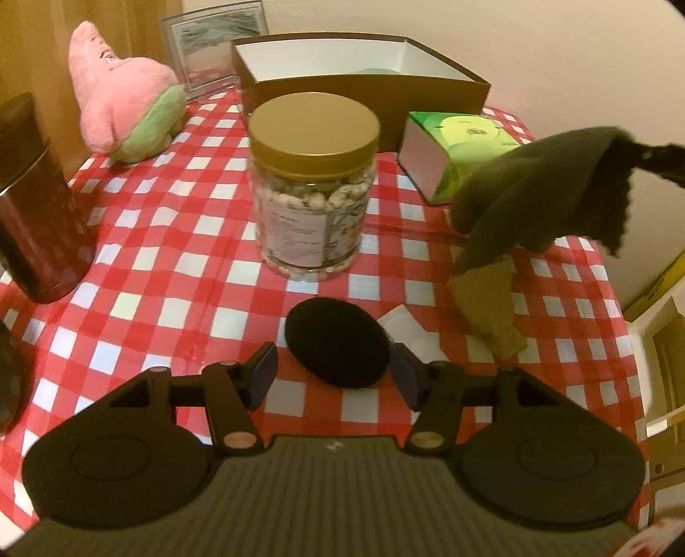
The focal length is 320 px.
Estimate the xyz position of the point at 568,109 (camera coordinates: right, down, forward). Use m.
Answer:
(0.576, -0.396, 0.550)

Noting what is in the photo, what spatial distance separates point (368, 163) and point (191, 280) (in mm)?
186

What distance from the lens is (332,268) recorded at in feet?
0.928

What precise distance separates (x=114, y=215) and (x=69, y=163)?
0.173 metres

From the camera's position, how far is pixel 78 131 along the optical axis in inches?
13.29

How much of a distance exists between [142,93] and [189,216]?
187 millimetres

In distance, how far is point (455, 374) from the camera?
94 mm

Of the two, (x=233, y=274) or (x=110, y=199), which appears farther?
(x=110, y=199)

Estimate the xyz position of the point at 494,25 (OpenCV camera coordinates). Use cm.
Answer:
(33.4, -51.1, 45.4)

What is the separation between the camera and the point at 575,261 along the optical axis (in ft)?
1.106

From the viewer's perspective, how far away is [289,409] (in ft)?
0.710

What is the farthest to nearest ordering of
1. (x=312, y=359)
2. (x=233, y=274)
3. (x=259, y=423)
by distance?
(x=233, y=274) > (x=312, y=359) > (x=259, y=423)

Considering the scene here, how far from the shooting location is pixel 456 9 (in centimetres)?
44.7

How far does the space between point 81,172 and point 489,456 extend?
55.1cm

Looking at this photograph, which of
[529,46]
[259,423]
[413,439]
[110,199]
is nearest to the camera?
[413,439]

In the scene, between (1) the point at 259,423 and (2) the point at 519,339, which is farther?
(2) the point at 519,339

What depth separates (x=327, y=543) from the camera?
0.115ft

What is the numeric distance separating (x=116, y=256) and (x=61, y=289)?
0.245 ft

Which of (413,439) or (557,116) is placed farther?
(557,116)

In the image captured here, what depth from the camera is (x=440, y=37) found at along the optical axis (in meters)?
0.508

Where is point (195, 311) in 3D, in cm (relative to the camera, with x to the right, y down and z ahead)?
(-11.9, 3.4, 25.6)

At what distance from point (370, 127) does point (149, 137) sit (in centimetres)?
31.1

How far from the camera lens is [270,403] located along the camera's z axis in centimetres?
21.8
